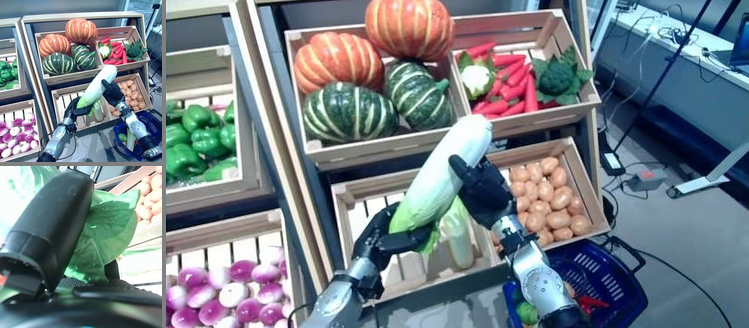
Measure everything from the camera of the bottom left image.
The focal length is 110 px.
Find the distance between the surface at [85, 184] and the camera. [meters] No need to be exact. 0.07 meters
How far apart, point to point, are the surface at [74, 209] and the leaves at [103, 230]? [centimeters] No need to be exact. 4 centimeters
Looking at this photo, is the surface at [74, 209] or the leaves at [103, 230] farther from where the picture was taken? The leaves at [103, 230]
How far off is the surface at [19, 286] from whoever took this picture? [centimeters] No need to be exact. 5 centimeters
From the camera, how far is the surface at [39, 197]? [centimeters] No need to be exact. 6 centimeters
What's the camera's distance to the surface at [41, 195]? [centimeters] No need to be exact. 6 centimeters
